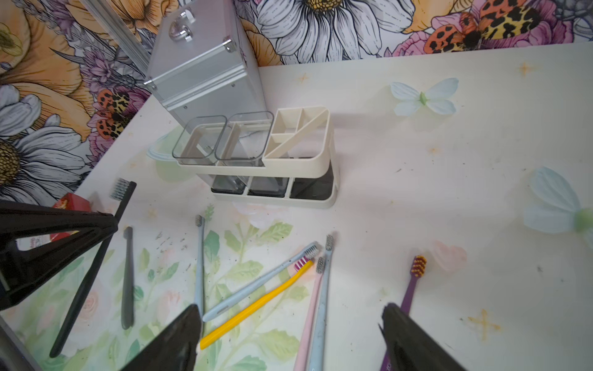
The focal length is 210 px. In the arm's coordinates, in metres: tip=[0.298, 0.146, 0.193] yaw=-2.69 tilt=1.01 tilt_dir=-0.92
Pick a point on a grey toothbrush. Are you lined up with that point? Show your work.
Grey toothbrush: pixel (128, 276)
Going straight down, the gripper lands at: (338, 317)
Gap right in the picture ≈ -0.360 m
Gap up in the picture ≈ 0.058 m
Picture right, in the arm's axes = (cos(yaw), sin(yaw)) = (cos(-2.69), sin(-2.69)) = (-0.900, -0.436)
Picture up, in the arm's axes = (-sin(yaw), cos(yaw)) = (0.436, -0.900)
Move = gap right × picture right + gap up × picture up = -0.360 × (-0.900, -0.436) + 0.058 × (0.436, -0.900) = (0.349, 0.105) m
Goal = tip + move = (0.298, 0.146) + (0.349, 0.105) = (0.647, 0.251) m
Length of the move = √(0.349² + 0.105²) = 0.364 m
Lined up (within 0.02 m)? 0.364 ≥ 0.02, so no
